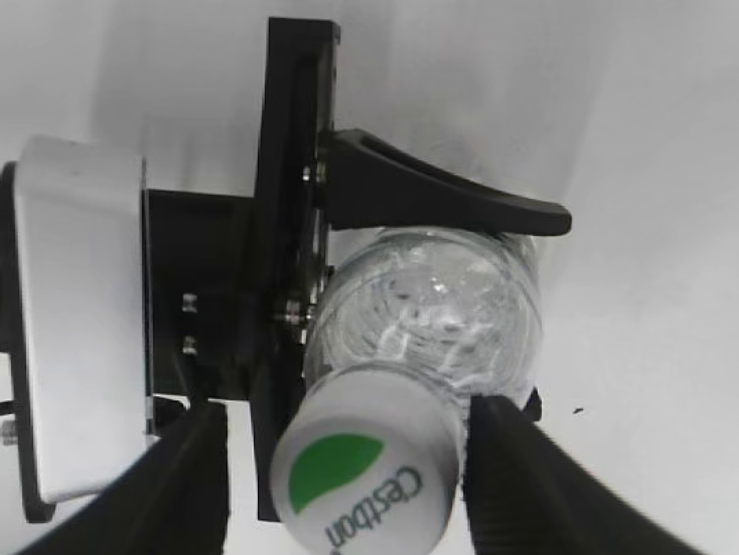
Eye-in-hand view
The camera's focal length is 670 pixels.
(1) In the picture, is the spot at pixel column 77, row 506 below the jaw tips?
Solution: Yes.
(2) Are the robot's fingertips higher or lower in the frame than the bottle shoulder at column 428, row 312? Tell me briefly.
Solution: In the frame, the robot's fingertips appear lower than the bottle shoulder at column 428, row 312.
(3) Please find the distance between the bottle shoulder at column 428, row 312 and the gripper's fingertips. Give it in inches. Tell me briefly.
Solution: Estimated at 2.0 inches.
